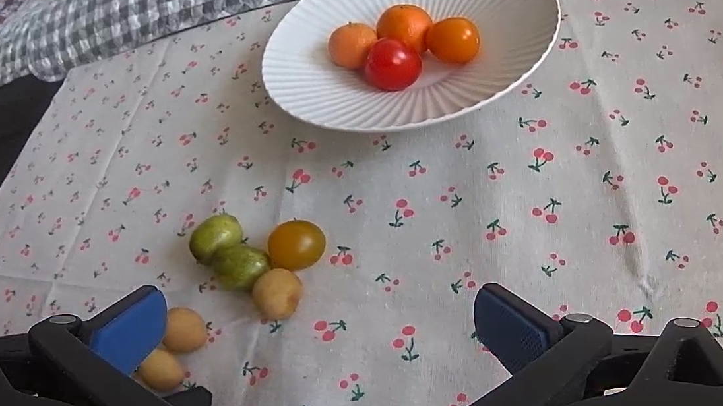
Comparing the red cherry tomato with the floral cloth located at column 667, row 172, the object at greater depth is the red cherry tomato.
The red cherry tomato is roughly 0.035 metres across.
